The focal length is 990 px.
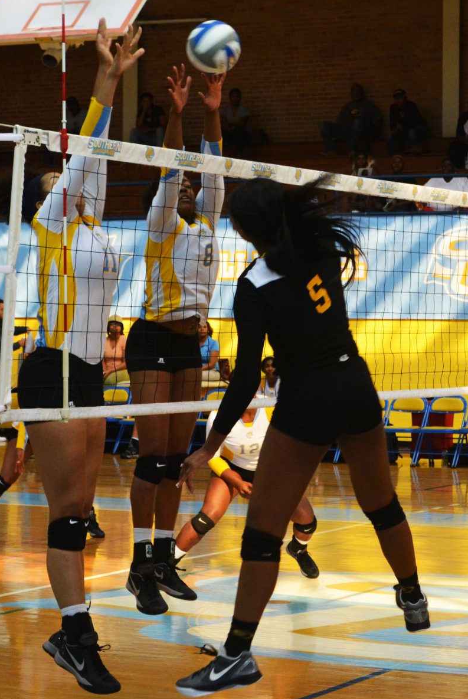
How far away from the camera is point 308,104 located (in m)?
18.0

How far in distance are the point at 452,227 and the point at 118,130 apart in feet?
30.7

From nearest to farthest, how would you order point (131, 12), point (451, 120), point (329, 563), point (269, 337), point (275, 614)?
point (269, 337) < point (275, 614) < point (329, 563) < point (131, 12) < point (451, 120)

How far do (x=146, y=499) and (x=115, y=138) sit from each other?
1529 centimetres

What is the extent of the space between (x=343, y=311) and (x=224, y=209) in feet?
33.9

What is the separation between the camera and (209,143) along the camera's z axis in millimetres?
5128

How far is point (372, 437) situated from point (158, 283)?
171 cm

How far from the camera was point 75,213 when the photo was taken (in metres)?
4.09

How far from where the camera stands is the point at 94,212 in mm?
4308

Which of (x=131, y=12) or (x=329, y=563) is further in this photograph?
(x=131, y=12)

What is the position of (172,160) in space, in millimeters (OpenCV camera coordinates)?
(-294, -896, 4667)

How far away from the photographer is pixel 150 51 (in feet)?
62.9

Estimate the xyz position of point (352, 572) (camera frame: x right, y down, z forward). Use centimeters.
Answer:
(75, 141, 624)

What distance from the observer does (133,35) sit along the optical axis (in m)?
4.36

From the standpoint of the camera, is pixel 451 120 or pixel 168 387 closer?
pixel 168 387

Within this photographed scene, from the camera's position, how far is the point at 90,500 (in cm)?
412

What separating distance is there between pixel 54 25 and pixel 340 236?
29.9 ft

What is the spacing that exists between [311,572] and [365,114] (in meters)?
11.9

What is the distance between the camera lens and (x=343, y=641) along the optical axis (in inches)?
183

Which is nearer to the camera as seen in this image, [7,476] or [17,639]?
[17,639]

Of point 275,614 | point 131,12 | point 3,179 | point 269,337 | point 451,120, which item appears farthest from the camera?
point 451,120

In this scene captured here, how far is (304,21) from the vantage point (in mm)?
18024

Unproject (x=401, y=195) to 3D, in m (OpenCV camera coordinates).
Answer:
(0.99, -0.91, 5.80)
